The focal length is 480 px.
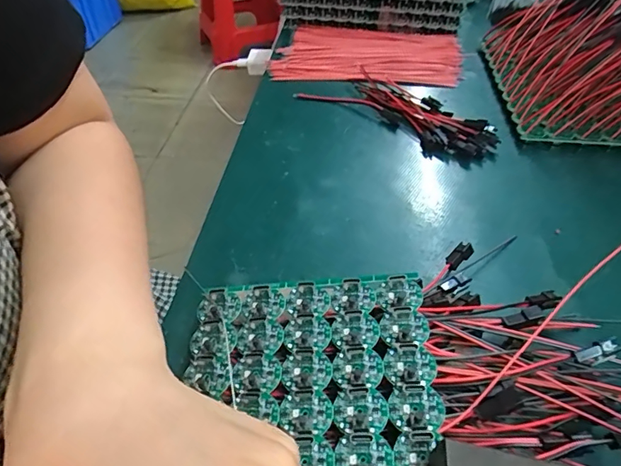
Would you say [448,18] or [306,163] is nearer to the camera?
[306,163]

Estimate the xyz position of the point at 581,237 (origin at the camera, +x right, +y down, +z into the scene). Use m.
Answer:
(0.173, 0.003, 0.304)

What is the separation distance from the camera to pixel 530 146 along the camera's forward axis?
38.7 centimetres

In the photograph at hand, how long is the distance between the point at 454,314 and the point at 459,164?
169 mm

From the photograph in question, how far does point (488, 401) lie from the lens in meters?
0.20

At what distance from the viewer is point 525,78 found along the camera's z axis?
42.1 cm

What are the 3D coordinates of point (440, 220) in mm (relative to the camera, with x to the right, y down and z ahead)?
(87, -8, 320)

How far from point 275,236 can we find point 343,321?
0.10m

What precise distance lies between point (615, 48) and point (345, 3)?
10.70 inches

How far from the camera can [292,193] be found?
0.34m

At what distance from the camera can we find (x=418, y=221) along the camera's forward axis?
0.32 metres

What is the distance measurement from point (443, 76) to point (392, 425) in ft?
1.25

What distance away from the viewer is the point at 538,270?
0.28 m

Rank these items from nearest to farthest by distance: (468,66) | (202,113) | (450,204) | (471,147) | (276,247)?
(276,247) → (450,204) → (471,147) → (468,66) → (202,113)

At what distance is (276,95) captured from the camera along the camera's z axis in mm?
438

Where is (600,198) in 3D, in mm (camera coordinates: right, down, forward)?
(203, -24, 332)

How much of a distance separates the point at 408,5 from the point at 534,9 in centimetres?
12.7

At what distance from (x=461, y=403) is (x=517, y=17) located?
44.2 cm

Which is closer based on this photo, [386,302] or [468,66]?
[386,302]

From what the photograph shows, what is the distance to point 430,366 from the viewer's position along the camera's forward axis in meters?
0.20

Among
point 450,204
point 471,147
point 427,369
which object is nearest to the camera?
point 427,369

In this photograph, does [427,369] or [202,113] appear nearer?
[427,369]

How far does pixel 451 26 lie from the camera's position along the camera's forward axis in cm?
52.3
